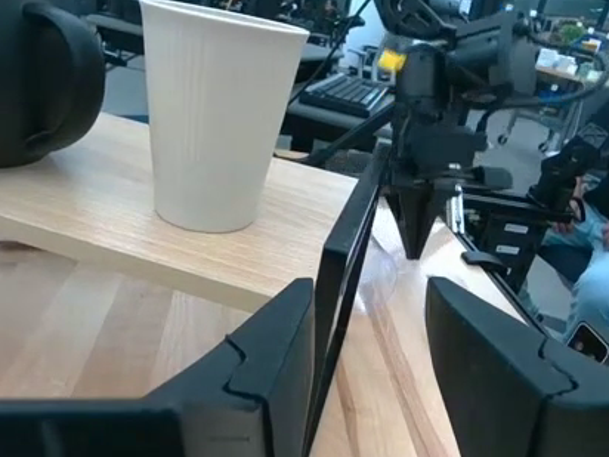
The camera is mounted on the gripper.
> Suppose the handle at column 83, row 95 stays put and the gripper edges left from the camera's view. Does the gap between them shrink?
yes
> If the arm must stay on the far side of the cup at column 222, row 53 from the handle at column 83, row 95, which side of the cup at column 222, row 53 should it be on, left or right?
right
